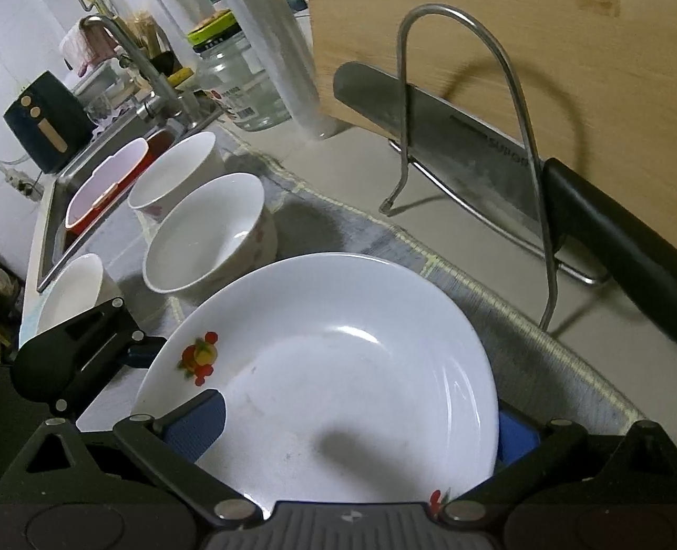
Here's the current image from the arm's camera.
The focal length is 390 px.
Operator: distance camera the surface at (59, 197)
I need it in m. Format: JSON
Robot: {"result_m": 0.834}
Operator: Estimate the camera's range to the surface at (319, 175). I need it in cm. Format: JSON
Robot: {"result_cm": 34.1}
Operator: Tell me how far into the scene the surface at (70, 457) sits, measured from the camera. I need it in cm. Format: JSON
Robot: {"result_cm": 6.2}
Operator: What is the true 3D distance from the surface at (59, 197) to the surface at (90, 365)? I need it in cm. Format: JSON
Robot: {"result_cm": 92.8}
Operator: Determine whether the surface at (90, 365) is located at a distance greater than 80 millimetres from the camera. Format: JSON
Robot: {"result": true}
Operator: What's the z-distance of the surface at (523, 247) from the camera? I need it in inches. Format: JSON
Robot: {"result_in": 8.6}
